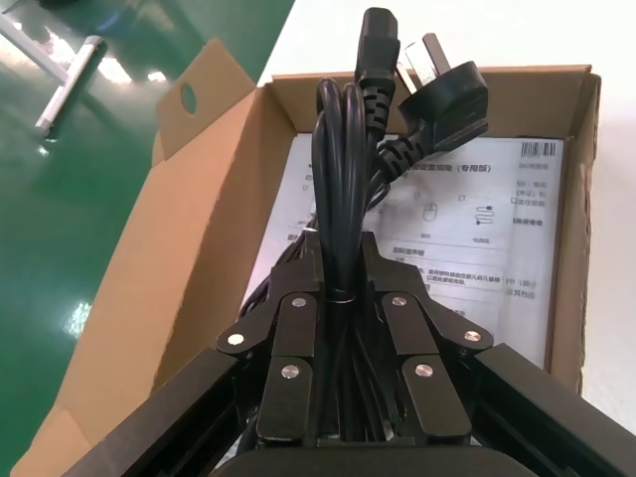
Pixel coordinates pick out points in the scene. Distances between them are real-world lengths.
* **the spot at (25, 60) to the spot at (79, 182) straight line:** 0.81 m.
* **depth of the spot at (59, 30):** 1.84 m.
* **farther one between the spot at (84, 57) and the spot at (29, 406):** The spot at (84, 57).
* **distance camera to the spot at (56, 286):** 1.30 m.
